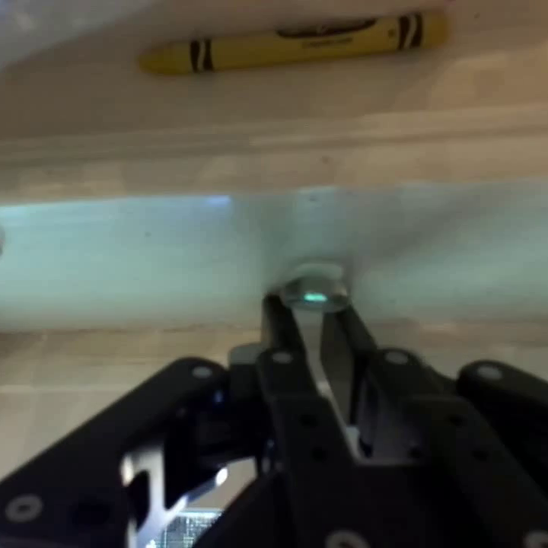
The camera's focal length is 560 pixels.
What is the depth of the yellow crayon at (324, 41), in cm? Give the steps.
Actual size ≈ 9.0 cm
Edges: (139, 63), (447, 27)
Size in pixels = √((447 − 139)² + (63 − 27)²) = 310 px
Depth = focal length × actual size / size in pixels = 560 × 9.0 / 310 = 16.3 cm
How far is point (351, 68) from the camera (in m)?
0.166
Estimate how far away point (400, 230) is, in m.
0.129
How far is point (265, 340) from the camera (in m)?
0.152
